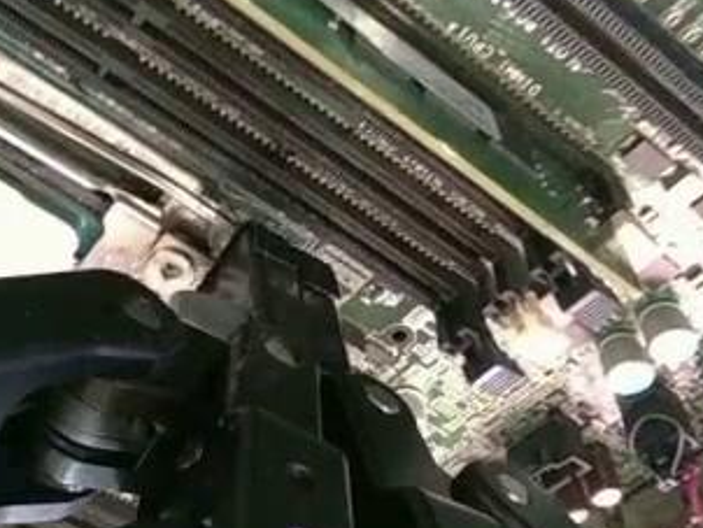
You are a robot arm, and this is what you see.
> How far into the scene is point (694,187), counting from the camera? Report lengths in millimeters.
roughly 158mm
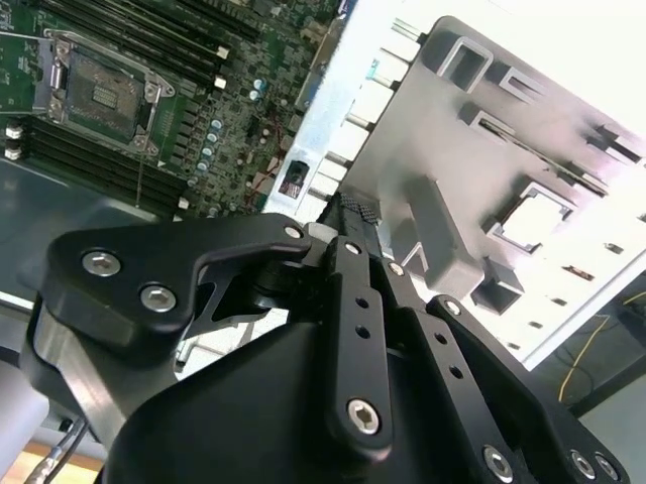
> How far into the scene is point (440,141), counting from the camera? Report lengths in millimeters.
roughly 350mm
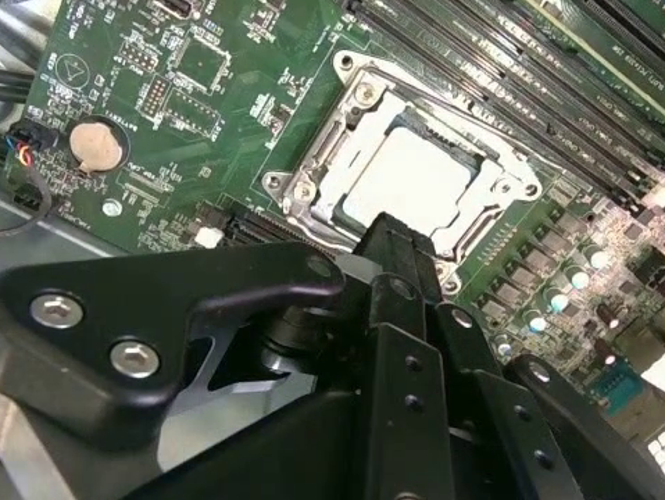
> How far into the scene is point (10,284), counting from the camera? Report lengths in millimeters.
roughly 74mm
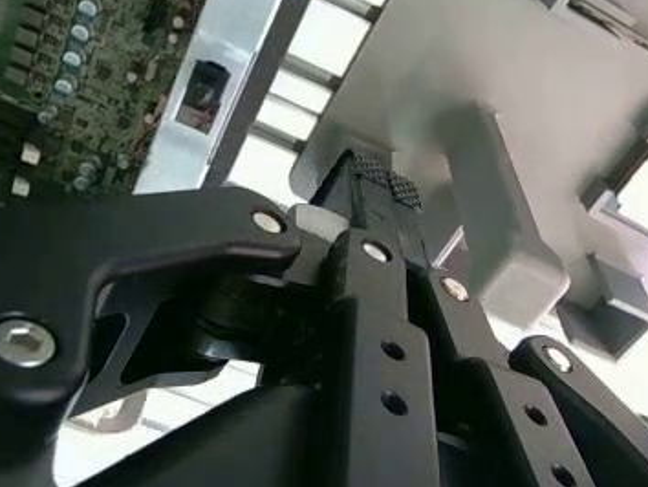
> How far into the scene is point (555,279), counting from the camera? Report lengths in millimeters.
roughly 252mm
